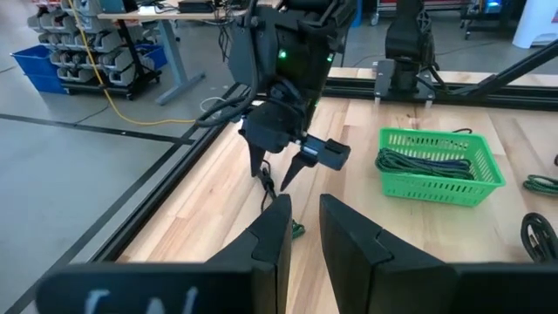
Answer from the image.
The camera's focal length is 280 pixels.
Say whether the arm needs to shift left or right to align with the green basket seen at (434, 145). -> Right.
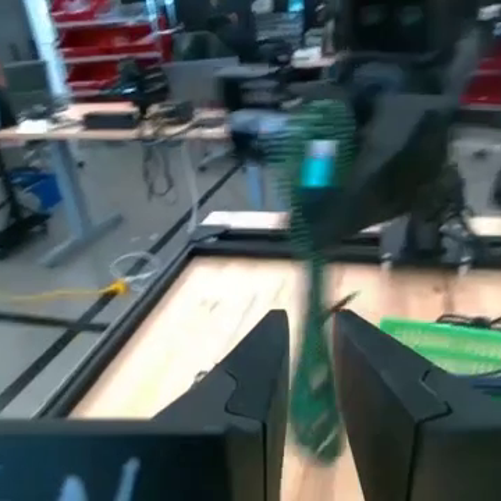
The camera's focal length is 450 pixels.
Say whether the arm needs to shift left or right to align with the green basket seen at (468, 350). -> Right.
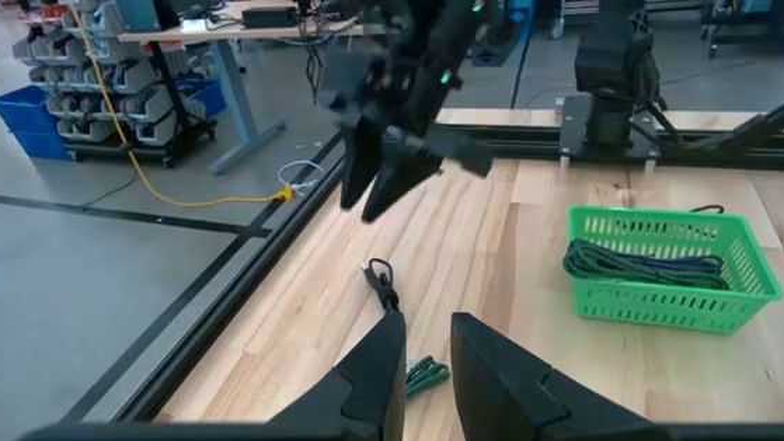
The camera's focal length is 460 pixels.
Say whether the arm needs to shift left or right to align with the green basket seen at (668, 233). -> Right.
